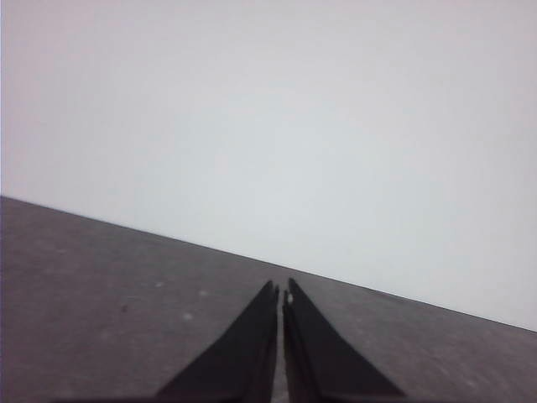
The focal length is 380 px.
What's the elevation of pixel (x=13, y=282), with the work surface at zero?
0 mm
